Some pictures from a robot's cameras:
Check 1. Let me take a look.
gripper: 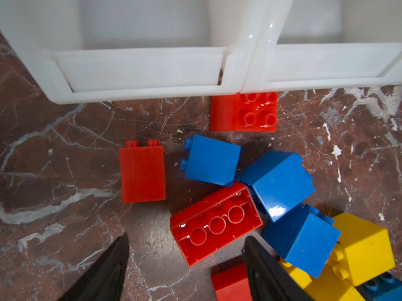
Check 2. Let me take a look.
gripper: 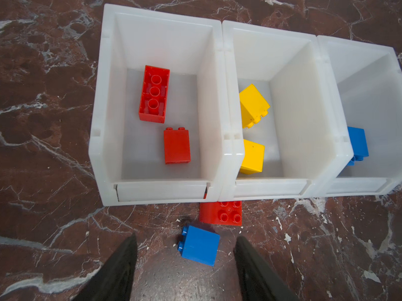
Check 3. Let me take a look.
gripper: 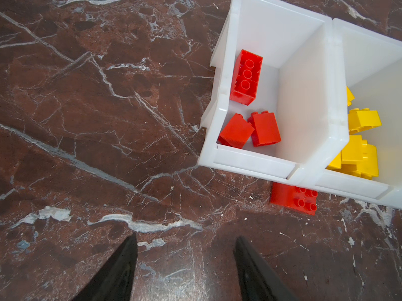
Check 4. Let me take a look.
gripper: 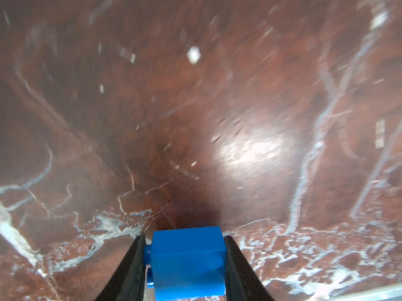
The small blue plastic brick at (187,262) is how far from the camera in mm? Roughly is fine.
83mm
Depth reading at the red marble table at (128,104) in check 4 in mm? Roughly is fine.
78mm
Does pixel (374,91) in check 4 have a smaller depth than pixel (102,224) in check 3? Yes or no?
yes
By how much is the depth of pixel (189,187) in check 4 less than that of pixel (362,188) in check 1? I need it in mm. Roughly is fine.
86mm
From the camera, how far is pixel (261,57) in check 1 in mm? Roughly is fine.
101mm
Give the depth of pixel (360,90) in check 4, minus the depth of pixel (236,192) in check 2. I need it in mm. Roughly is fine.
-102mm
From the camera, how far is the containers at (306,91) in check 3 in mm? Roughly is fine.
213mm
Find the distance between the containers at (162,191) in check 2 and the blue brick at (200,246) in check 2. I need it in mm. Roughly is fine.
76mm
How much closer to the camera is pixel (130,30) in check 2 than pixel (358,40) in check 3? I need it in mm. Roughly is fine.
47mm
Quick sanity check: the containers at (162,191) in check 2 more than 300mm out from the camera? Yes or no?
no
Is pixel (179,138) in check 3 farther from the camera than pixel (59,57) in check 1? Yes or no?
yes
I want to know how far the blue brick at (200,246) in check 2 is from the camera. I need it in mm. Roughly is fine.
193mm
